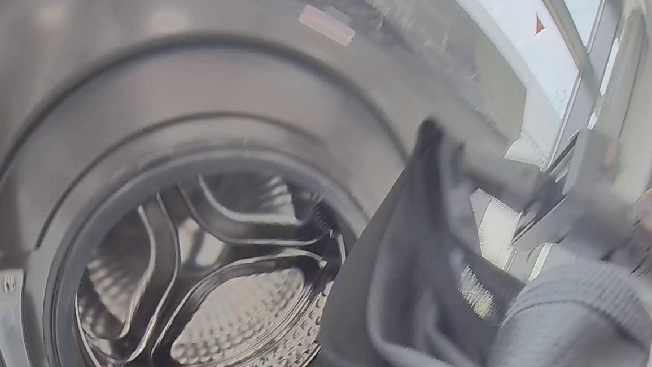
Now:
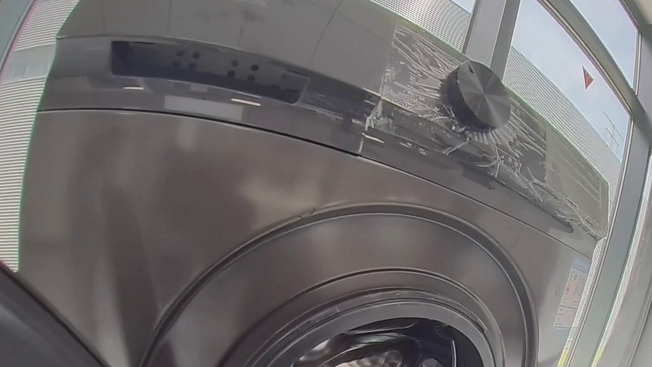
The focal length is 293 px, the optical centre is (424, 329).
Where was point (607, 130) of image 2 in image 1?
[550, 80]
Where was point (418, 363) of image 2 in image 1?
[321, 285]
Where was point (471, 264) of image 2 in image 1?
[349, 126]
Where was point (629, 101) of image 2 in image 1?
[580, 56]
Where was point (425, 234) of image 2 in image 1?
[288, 76]
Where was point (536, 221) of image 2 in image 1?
[432, 92]
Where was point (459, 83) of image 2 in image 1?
out of view
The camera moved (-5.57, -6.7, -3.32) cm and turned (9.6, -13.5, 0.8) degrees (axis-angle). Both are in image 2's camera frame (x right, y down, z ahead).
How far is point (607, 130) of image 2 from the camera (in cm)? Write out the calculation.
Match in image 1: (550, 80)
Lens distortion: too large to triangulate
Depth ≈ 137.3 cm
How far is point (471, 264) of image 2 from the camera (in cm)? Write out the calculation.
Match in image 1: (349, 126)
Lens distortion: too large to triangulate
Depth ≈ 26.7 cm
